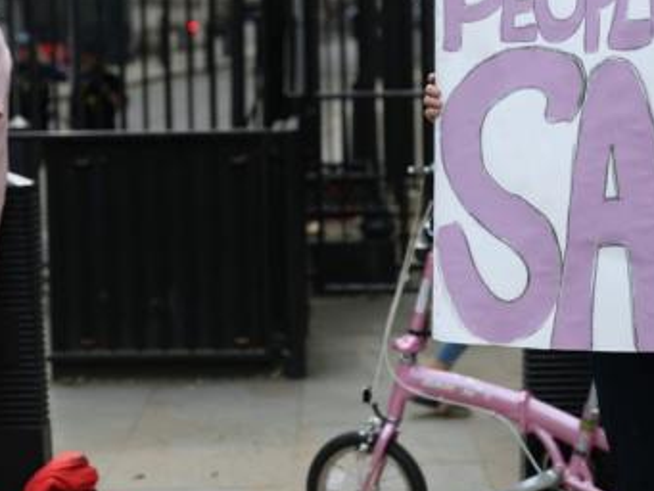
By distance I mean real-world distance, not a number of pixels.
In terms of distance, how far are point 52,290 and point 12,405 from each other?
10.5ft

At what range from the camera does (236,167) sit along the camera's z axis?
836 cm

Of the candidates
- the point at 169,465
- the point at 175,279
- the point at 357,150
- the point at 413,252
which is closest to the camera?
the point at 413,252

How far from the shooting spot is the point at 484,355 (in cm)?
909

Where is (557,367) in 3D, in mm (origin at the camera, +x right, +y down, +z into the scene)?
(671, 355, 5276)

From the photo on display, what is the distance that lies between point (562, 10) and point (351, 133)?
8.99 metres

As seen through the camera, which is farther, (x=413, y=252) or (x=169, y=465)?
(x=169, y=465)

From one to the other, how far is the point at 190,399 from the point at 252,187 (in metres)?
1.05

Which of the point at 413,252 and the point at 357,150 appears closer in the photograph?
the point at 413,252

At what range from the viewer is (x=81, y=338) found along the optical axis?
28.0 ft

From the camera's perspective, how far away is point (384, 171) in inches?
488

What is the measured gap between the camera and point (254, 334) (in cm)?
851

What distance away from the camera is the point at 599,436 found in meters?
5.12

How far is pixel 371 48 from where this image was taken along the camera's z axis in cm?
1142

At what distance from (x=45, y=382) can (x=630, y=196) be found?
6.41ft

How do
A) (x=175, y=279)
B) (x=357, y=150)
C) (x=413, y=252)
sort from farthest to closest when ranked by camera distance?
(x=357, y=150) → (x=175, y=279) → (x=413, y=252)

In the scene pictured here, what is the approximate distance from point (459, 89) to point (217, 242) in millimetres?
4065

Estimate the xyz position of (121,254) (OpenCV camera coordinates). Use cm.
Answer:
(-97, 4, 848)

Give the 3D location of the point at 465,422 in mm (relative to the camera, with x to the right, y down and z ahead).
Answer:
(574, 739, 7528)

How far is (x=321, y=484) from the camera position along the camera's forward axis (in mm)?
5638

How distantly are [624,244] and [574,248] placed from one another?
12 centimetres

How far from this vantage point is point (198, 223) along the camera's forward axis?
8453 mm
